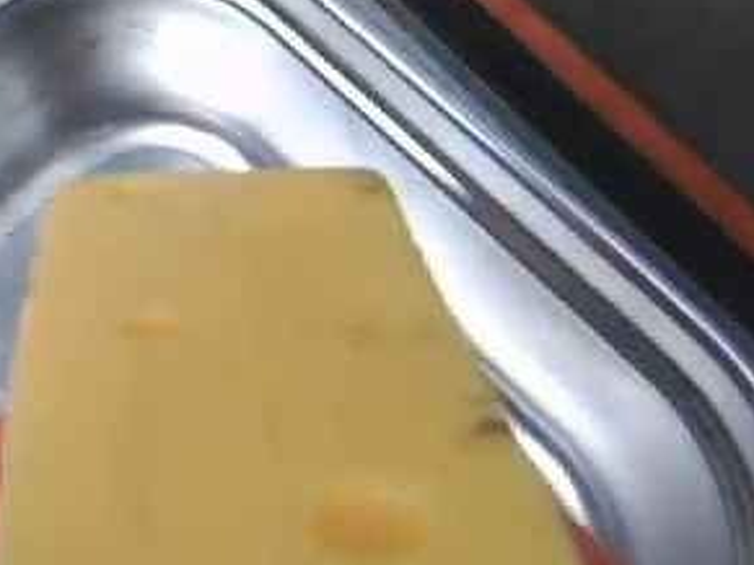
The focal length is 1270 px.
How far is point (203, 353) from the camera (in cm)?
8.9
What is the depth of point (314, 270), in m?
0.102
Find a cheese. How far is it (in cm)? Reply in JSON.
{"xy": [268, 475], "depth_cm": 7.6}
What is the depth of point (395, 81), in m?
0.180
